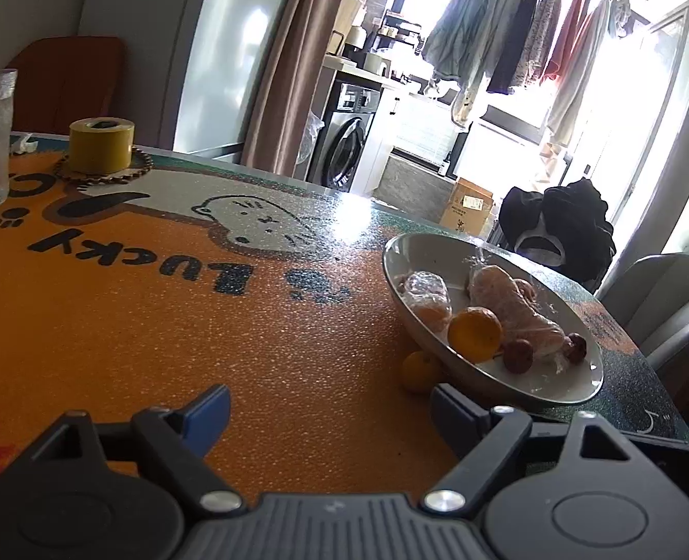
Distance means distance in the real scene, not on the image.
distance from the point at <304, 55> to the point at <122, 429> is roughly 123.5cm
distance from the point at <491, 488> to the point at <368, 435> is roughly 13.1cm
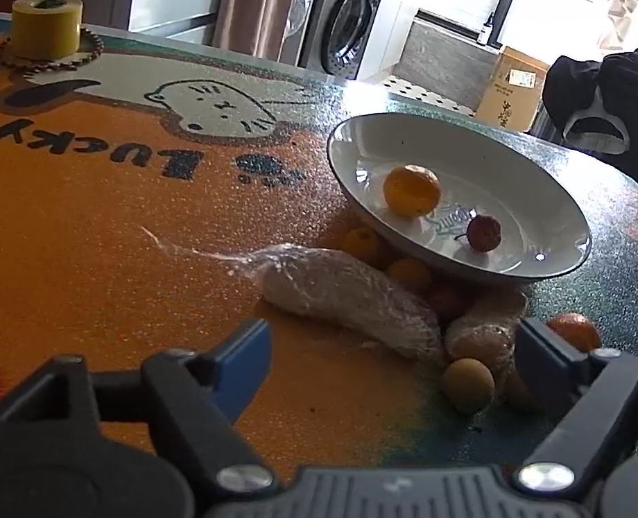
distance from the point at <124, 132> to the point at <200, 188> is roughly 9.3cm
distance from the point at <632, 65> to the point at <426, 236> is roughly 114.1cm
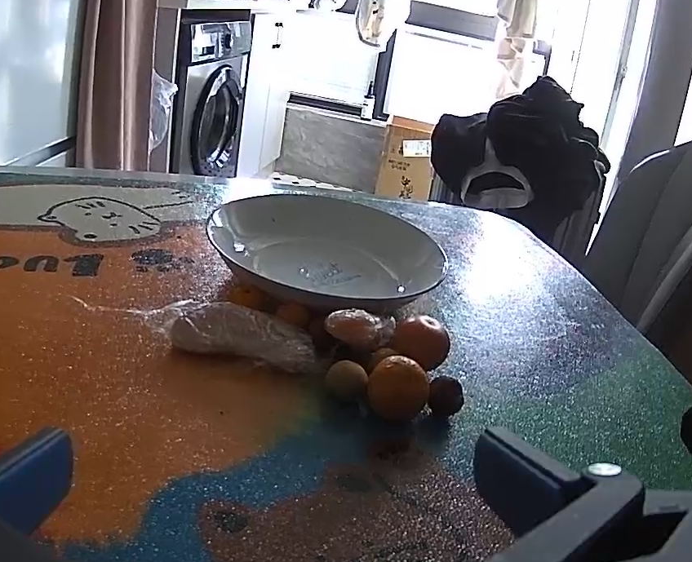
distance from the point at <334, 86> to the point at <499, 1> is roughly 115.1cm
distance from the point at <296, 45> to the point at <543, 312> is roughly 264.5cm
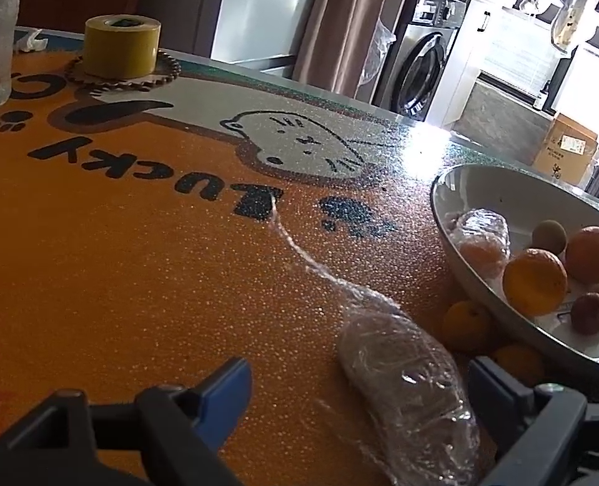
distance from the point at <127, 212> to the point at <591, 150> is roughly 244.3cm
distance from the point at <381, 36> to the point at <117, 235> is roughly 134.3cm
